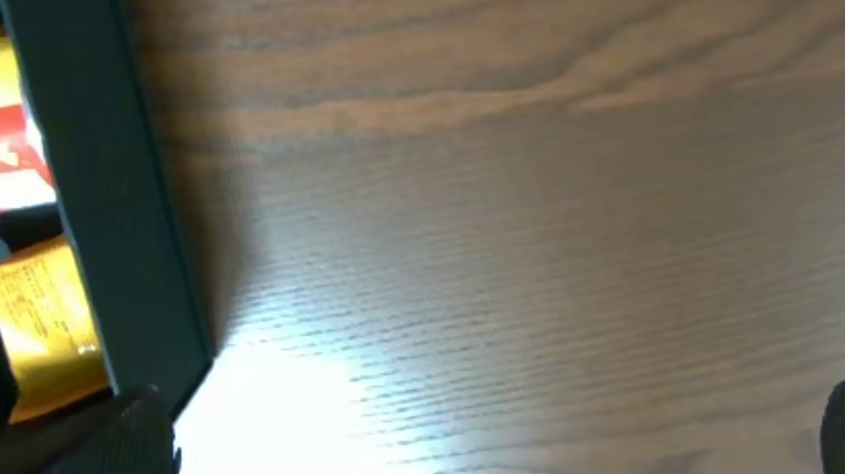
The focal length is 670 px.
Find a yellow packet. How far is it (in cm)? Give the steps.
Position in the image: (31, 289)
Edges: (15, 254), (64, 405)
Size in pixels = sqrt((64 - 15)**2 + (405 - 254)**2) = 159 px
Physical size ~ 5.7 cm
Depth = focal length * physical size / size in pixels = 670 * 5.7 / 159 = 24.0 cm
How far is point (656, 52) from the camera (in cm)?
30.4
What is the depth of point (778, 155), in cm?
32.0
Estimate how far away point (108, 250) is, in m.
0.210
